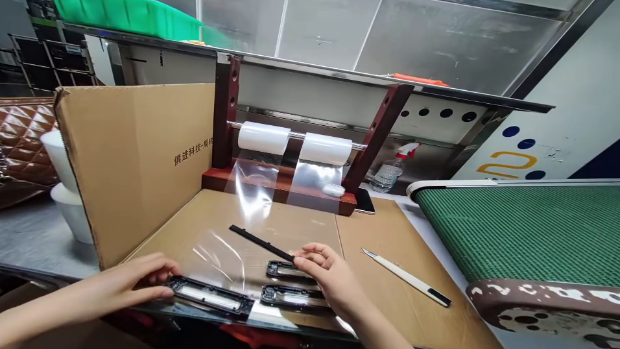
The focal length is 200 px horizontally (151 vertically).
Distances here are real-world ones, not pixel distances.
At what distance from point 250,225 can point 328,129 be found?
515 millimetres

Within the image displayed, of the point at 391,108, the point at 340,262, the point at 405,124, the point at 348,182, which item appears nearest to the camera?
the point at 340,262

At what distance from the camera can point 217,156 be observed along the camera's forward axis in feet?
1.696

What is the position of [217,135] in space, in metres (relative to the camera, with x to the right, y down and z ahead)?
(-0.231, -0.128, 0.479)

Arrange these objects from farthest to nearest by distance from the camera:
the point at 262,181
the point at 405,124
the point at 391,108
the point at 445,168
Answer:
1. the point at 445,168
2. the point at 405,124
3. the point at 262,181
4. the point at 391,108

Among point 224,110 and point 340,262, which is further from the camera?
point 224,110

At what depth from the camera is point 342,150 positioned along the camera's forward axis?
47.6 cm

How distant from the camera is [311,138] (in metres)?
0.469

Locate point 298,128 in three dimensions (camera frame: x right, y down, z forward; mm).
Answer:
(-41, -206, 667)

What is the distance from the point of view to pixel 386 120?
1.435 ft

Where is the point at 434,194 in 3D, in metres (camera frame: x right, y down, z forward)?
(0.326, 0.069, 0.569)

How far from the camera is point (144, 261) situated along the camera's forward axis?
25.0cm

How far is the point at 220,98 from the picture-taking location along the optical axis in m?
0.418

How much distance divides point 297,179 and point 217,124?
10.21 inches

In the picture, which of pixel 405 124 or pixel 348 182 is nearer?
pixel 348 182

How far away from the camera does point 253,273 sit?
317 mm

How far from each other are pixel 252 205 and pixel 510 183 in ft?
2.120

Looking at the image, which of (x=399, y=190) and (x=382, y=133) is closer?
(x=382, y=133)

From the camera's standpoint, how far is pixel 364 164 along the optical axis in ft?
1.649

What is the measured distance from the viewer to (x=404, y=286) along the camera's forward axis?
370 millimetres

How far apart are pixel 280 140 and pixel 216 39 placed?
43.2 cm

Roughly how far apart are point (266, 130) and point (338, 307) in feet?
1.391

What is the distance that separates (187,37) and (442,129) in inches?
31.17
